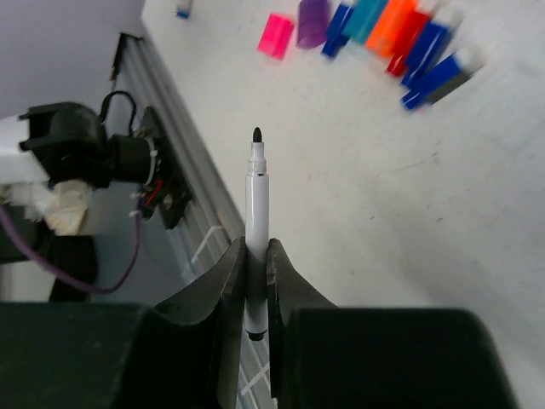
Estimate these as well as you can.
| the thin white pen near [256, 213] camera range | 12.3 centimetres |
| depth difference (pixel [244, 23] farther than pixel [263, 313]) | 19.0 centimetres |
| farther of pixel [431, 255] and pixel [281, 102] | Pixel [281, 102] |
